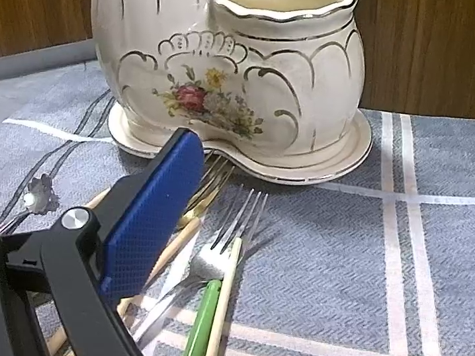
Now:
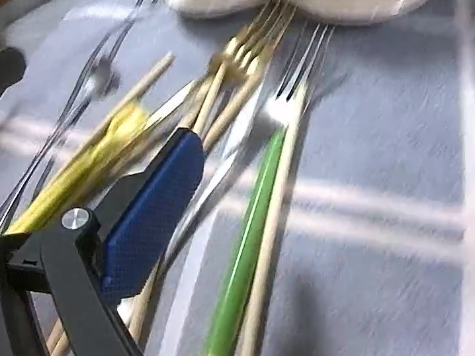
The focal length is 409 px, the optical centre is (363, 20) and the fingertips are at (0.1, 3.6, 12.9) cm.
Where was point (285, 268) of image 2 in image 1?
out of view
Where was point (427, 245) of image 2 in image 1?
out of view
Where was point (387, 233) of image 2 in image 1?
out of view
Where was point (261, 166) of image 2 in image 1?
[200, 305]
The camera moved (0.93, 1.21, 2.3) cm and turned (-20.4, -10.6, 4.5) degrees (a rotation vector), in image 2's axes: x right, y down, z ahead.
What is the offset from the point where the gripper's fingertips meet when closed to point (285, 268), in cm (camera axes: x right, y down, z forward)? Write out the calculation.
Same point in image 1: out of view, so can't triangulate
Depth by eye ≈ 13.8 cm
Right of the camera ≈ -3.1 cm
Down from the camera ≈ 9.8 cm
Offset = (right, down, depth) − fingertips = (-3.1, 9.8, 13.8) − (0.1, 3.6, 12.9) = (-3.2, 6.2, 0.9) cm
Between the fingers? no
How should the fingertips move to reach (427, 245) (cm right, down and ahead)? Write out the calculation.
Same point in image 1: out of view, so can't triangulate
Depth by eye ≈ 14.1 cm
Right of the camera ≈ 2.5 cm
Down from the camera ≈ 8.8 cm
Offset = (right, down, depth) − fingertips = (2.5, 8.8, 14.1) − (0.1, 3.6, 12.9) = (2.4, 5.2, 1.2) cm
Between the fingers? no
